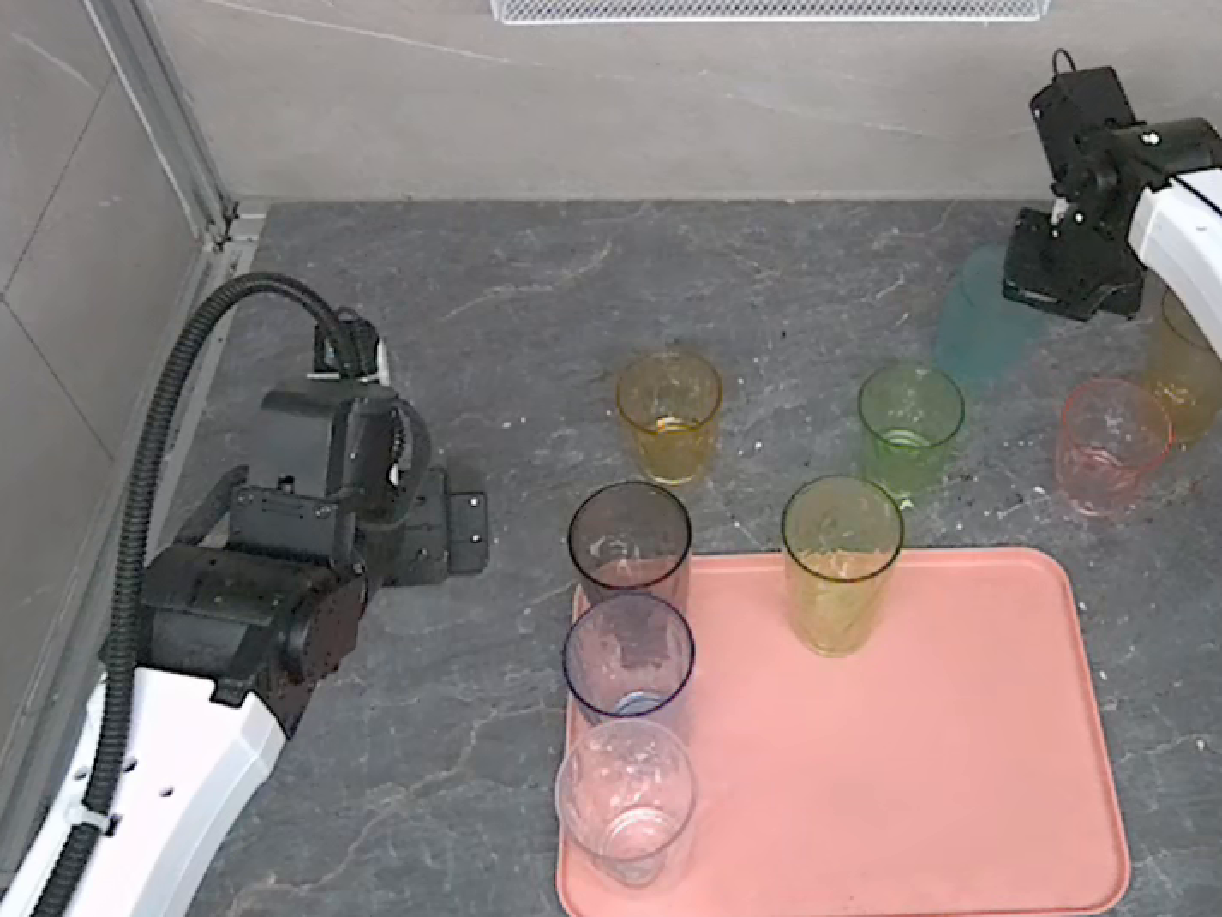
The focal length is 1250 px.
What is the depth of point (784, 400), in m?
1.088
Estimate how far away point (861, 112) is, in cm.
119.0
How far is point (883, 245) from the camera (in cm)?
121.2
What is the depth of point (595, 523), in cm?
85.4
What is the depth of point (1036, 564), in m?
0.968
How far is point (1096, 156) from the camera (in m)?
0.780
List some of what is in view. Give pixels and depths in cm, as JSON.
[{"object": "green short glass", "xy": [905, 429], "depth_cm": 104.7}, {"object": "yellow short glass", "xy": [674, 436], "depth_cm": 97.2}, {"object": "dark grey tall glass", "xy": [617, 528], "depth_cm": 84.3}, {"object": "pink short glass", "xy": [1104, 448], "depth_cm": 104.1}]
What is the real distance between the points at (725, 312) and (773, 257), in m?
0.082
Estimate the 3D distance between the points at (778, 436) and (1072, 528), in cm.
25.2
